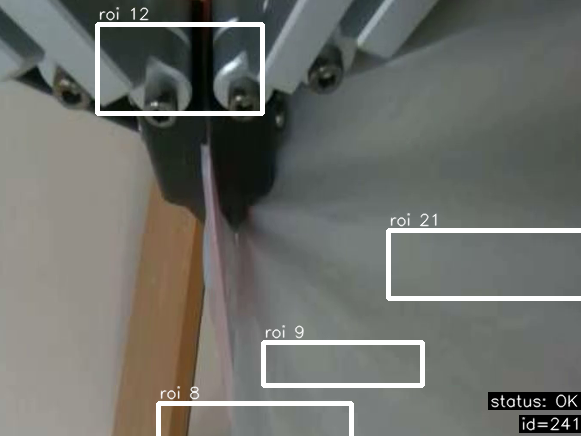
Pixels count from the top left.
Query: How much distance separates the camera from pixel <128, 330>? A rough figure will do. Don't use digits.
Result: five hundred seventy-seven millimetres
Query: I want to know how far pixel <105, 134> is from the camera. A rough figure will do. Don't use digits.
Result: seven hundred six millimetres
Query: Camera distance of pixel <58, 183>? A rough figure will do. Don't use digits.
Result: six hundred forty-four millimetres
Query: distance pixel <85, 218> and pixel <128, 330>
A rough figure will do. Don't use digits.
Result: one hundred seventy-one millimetres
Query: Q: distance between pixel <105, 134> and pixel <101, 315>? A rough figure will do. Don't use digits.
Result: two hundred forty millimetres
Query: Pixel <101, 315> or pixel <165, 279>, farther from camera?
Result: pixel <101, 315>
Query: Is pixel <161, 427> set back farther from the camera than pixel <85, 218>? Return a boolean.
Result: false
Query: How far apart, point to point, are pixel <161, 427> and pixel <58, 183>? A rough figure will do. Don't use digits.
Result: four hundred sixty-eight millimetres
